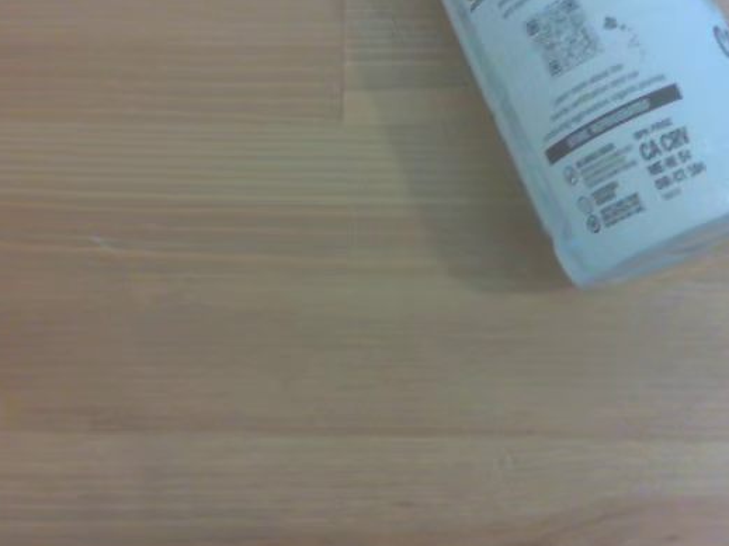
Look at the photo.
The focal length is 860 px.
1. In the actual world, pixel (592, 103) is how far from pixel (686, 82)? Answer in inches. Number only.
1.0
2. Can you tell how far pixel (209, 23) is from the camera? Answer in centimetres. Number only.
28.8
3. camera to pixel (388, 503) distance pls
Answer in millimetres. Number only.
260
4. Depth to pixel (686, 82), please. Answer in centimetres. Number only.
23.4
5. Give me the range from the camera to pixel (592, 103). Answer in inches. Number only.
9.4
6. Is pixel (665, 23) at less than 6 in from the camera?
Nope.
